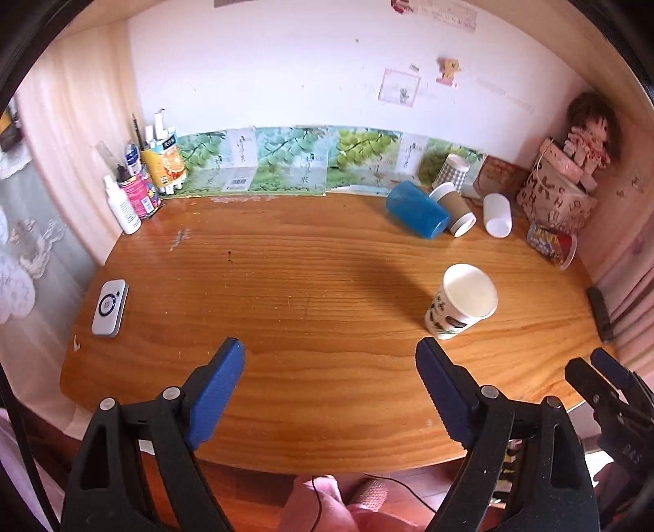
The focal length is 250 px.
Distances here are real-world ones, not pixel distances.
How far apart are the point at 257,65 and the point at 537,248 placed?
0.68 m

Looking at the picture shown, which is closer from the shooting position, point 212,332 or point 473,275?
point 473,275

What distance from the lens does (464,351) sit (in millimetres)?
292

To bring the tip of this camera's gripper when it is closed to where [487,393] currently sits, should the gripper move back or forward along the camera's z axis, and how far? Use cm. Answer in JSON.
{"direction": "back", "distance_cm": 6.4}

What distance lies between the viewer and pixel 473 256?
0.39 m

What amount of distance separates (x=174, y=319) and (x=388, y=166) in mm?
508

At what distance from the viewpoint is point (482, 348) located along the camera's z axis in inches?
11.58

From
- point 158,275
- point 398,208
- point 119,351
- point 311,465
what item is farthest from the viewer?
point 398,208

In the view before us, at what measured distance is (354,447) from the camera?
0.22 m

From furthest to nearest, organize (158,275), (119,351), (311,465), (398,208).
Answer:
1. (398,208)
2. (158,275)
3. (119,351)
4. (311,465)

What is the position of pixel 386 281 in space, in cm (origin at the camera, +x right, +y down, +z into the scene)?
(8.3, 1.2, 35.2)

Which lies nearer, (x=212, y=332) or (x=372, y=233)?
(x=212, y=332)

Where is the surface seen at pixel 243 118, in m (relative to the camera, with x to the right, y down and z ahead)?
(-0.170, -0.314, 0.419)

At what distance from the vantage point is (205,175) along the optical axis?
49.6 centimetres

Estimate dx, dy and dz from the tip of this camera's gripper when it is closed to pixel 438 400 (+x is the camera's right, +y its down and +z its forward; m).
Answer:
(0.044, 0.015, -0.048)

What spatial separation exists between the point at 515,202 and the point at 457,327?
1.681 feet

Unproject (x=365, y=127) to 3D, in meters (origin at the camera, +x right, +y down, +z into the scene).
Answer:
(0.075, -0.294, 0.442)

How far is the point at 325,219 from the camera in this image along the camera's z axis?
1.382ft

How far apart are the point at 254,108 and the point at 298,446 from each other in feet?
1.81

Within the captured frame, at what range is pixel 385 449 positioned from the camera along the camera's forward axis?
0.724 ft

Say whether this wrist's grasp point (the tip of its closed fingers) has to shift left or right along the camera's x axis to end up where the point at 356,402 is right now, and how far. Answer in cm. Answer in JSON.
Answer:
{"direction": "right", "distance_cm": 3.2}

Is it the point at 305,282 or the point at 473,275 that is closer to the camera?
the point at 473,275

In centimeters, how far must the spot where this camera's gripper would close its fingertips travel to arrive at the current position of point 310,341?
17.2

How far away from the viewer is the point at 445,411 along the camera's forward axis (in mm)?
77

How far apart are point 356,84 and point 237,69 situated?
0.23 m

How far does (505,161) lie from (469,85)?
224mm

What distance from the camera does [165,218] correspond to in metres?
0.41
